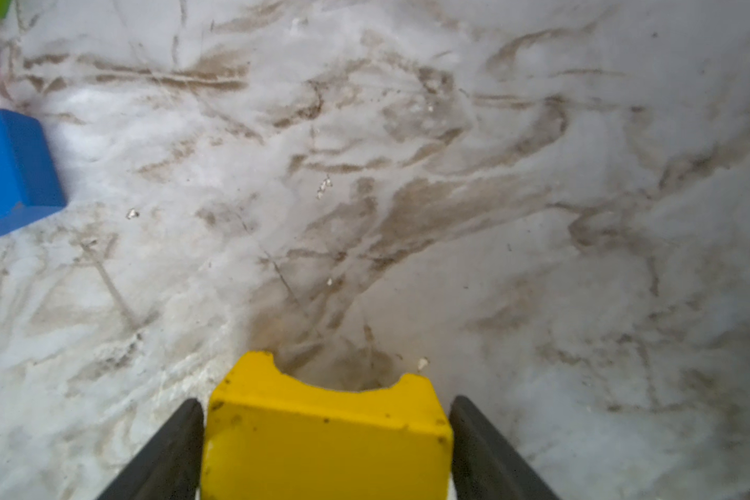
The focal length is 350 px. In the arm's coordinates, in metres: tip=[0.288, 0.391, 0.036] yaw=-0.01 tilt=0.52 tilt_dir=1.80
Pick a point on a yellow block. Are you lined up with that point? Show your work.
Yellow block: at (318, 459)
Where the gripper would land: (322, 416)
Offset right in the picture ~ 0.001 m
Offset up in the picture ~ -0.002 m
Picture right, in the arm's axes = (cos(yaw), sin(yaw)) = (cos(-0.01), sin(-0.01)) = (1.000, -0.010)
Picture up, in the arm's axes = (-sin(yaw), cos(yaw)) = (0.010, 1.000)
Move = offset right * picture right + offset up * picture up = 0.001 * (1.000, -0.010) + (-0.002) * (0.010, 1.000) = (0.001, -0.002) m
New position = tip + move = (0.288, 0.391) + (0.001, -0.002) = (0.289, 0.389) m
Length of the move = sqrt(0.001**2 + (-0.002)**2) = 0.002 m
Lined up (within 0.02 m)? 0.002 < 0.02, so yes
